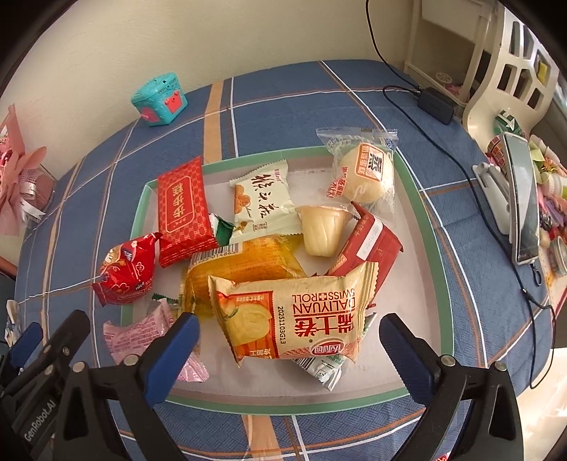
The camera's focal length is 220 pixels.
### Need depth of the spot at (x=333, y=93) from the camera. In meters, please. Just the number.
0.28

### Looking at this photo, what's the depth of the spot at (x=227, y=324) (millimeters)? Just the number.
117

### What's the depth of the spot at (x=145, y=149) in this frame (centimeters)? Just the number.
28

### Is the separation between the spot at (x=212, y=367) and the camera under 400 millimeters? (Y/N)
Y

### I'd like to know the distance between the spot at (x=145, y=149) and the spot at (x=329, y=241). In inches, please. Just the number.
13

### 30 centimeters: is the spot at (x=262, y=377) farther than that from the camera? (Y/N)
N

